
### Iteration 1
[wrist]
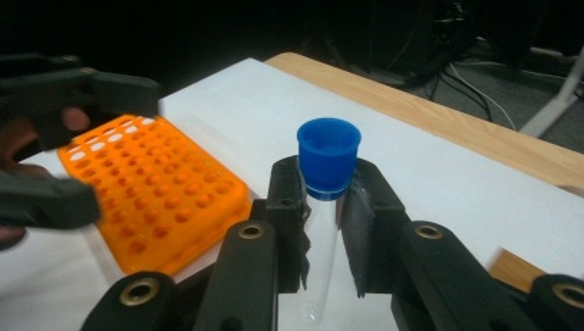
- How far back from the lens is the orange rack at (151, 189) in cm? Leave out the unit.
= 30.7
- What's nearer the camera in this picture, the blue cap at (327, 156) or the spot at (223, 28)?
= blue cap at (327, 156)
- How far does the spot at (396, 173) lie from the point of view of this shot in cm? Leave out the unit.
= 35.1
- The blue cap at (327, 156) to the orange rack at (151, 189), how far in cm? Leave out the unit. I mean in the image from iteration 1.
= 28.1

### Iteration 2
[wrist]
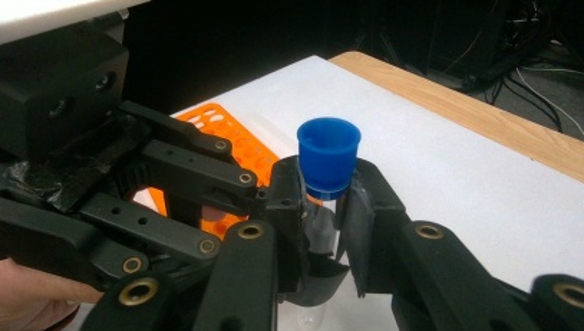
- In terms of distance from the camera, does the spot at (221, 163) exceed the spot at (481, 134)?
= No.

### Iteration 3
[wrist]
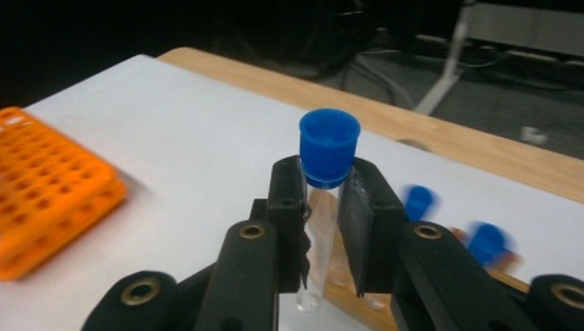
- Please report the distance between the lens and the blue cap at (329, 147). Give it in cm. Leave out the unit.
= 7.4
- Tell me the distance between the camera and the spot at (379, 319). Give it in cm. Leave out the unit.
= 22.1
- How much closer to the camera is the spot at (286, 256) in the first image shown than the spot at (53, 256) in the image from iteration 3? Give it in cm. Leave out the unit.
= 21.7
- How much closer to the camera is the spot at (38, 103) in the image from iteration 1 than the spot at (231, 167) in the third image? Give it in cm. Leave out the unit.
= 19.6
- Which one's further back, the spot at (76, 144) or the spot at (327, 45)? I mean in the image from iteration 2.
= spot at (327, 45)
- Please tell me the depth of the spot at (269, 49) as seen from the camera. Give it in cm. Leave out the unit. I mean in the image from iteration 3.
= 162.4
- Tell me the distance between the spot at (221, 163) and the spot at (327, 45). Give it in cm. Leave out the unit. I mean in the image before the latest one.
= 149.6
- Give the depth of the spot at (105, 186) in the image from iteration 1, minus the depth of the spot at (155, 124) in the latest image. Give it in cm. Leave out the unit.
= -12.6
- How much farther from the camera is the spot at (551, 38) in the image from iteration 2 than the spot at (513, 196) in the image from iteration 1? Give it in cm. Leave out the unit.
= 134.6
